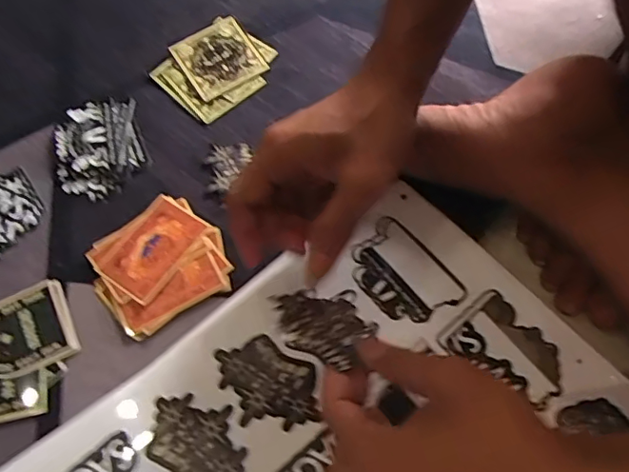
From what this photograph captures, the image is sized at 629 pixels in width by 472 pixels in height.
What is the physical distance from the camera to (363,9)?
1.650ft

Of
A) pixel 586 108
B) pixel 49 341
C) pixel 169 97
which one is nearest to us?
pixel 586 108

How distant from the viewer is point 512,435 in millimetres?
235

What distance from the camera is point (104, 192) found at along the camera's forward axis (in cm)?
44.3

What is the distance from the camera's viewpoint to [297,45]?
493 millimetres

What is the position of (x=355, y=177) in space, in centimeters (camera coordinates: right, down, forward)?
(2.2, -3.2, 28.6)

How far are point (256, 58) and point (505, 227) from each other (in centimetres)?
26.5

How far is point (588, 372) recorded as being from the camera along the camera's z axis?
13.65 inches

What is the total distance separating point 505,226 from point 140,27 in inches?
14.79

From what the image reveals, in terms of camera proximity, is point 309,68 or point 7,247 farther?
point 309,68

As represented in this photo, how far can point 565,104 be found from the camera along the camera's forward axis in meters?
0.35

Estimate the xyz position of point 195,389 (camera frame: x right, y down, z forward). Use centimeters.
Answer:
(-7.8, 10.0, 34.7)

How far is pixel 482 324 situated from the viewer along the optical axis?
36.2 cm

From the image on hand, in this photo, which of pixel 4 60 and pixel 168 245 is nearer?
pixel 168 245

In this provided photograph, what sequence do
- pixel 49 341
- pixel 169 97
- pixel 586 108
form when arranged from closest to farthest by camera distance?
1. pixel 586 108
2. pixel 49 341
3. pixel 169 97

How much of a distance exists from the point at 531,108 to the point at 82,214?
0.35m

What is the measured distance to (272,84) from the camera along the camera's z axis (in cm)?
48.1

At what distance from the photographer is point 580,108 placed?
354 mm

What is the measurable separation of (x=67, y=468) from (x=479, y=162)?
0.33 m

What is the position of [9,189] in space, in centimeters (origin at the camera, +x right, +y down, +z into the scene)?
(-25.2, -3.8, 43.8)

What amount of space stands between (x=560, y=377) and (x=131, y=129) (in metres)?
0.39

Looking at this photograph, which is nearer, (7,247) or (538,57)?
(7,247)

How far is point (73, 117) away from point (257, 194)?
24.2 cm
